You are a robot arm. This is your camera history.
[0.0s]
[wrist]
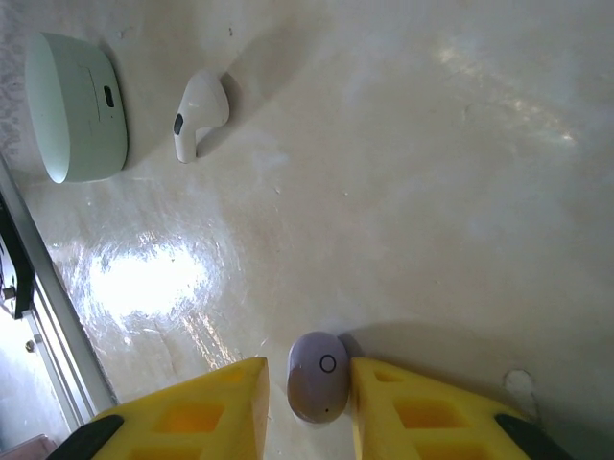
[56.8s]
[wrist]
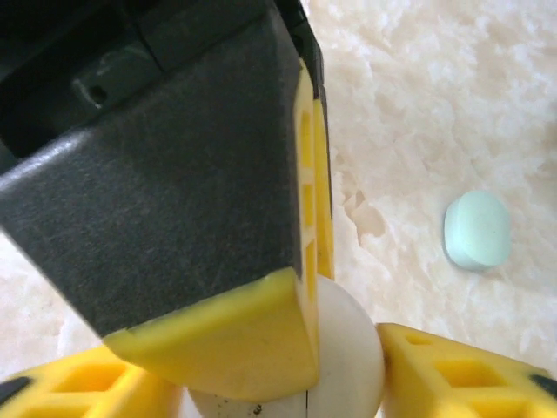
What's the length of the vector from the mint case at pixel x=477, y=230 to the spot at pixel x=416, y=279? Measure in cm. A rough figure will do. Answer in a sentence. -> Going straight from the mint case at pixel x=477, y=230 to the spot at pixel x=416, y=279 covers 6 cm.
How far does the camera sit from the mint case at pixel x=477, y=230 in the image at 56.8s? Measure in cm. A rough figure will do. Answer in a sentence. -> Seen from the camera, the mint case at pixel x=477, y=230 in the image at 56.8s lies at a depth of 25 cm.
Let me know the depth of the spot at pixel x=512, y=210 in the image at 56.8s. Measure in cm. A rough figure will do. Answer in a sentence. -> The depth at the spot at pixel x=512, y=210 in the image at 56.8s is 28 cm.
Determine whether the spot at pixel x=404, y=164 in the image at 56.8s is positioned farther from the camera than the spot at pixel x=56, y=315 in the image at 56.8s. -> Yes.
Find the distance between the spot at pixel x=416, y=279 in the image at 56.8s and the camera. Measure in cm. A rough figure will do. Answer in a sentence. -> The image puts the spot at pixel x=416, y=279 in the image at 56.8s at a depth of 25 cm.
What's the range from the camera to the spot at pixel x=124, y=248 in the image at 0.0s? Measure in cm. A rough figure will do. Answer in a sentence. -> The range from the camera to the spot at pixel x=124, y=248 in the image at 0.0s is 18 cm.
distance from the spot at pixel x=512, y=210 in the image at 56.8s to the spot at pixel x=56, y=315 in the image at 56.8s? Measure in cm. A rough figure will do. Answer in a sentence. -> A straight line from the spot at pixel x=512, y=210 in the image at 56.8s to the spot at pixel x=56, y=315 in the image at 56.8s would be 35 cm long.
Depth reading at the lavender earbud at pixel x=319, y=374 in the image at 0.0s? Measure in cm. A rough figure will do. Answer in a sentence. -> The depth at the lavender earbud at pixel x=319, y=374 in the image at 0.0s is 9 cm.
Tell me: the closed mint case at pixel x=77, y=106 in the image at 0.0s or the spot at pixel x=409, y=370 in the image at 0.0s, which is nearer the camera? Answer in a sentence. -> Of the closed mint case at pixel x=77, y=106 in the image at 0.0s and the spot at pixel x=409, y=370 in the image at 0.0s, the lower depth value goes to the spot at pixel x=409, y=370 in the image at 0.0s.
